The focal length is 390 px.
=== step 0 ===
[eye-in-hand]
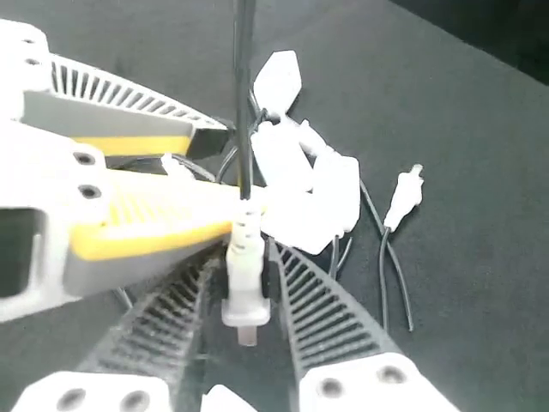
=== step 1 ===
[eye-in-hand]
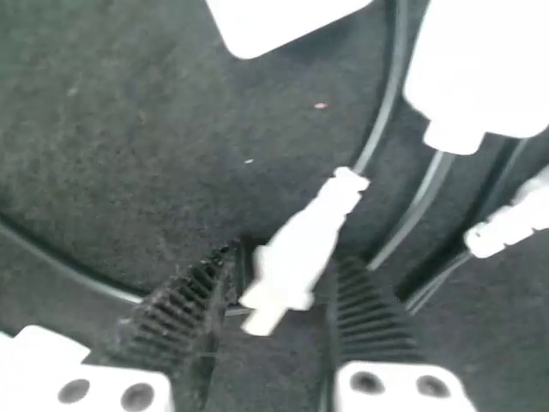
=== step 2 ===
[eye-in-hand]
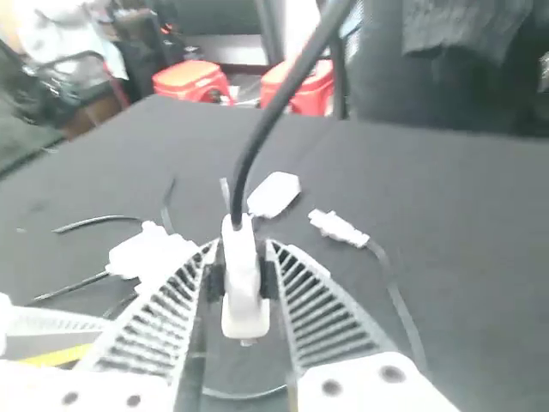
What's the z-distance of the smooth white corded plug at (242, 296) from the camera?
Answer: about 12.3 cm
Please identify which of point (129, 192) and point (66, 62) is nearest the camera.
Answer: point (129, 192)
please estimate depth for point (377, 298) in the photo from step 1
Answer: about 10.1 cm
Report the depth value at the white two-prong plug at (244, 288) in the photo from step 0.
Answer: about 11.5 cm
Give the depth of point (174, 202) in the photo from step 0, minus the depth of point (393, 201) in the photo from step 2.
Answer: -27.2 cm
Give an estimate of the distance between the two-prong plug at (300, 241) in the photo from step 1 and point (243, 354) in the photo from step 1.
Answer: about 5.8 cm
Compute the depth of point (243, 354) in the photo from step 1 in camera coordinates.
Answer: about 14.7 cm
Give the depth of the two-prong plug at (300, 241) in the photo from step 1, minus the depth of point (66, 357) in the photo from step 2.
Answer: -6.9 cm
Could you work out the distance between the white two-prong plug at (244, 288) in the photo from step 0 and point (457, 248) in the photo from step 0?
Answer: about 19.6 cm
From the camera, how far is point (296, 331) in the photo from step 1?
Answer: about 14.0 cm
